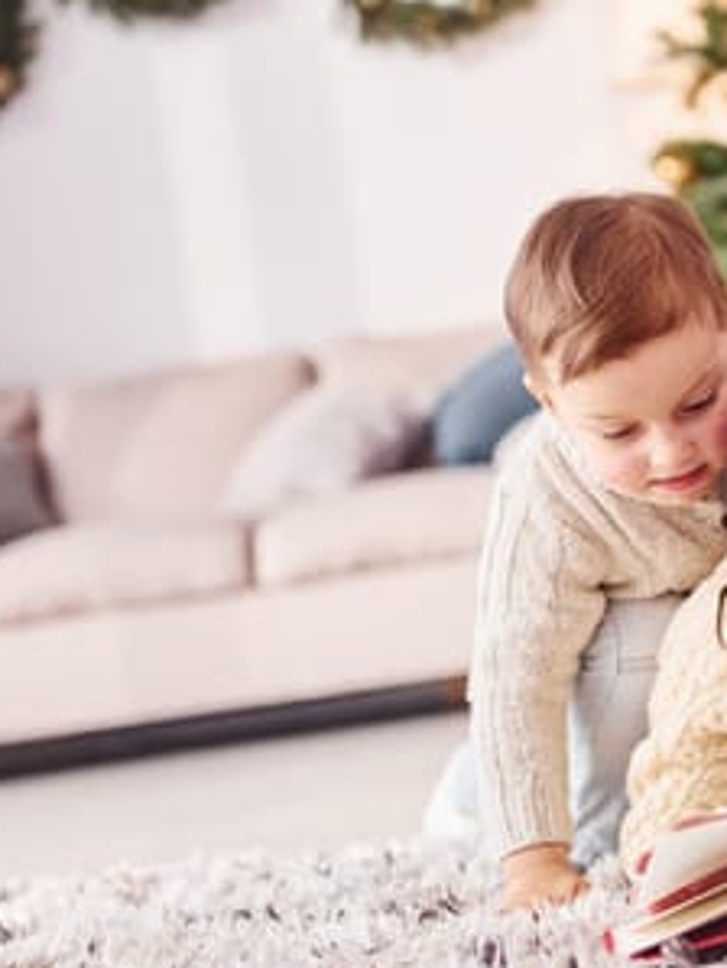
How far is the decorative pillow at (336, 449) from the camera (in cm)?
417.2
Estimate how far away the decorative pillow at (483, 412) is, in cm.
400.0
